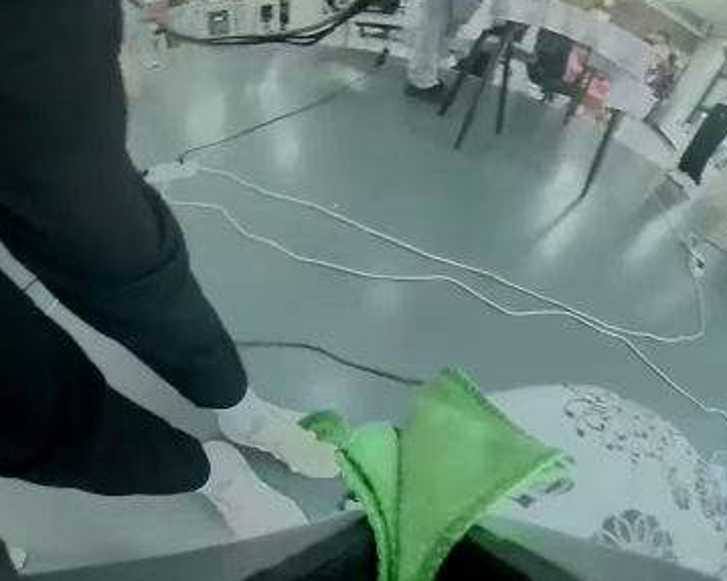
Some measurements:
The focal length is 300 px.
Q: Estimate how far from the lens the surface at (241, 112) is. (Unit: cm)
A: 168.0 centimeters
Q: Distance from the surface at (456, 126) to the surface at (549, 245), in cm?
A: 109.2 centimeters
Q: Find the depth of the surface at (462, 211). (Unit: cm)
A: 110.5 centimeters
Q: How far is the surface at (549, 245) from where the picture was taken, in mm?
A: 1003 millimeters
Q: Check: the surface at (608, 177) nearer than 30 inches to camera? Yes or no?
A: No
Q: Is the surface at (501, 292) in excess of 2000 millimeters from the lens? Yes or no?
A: No
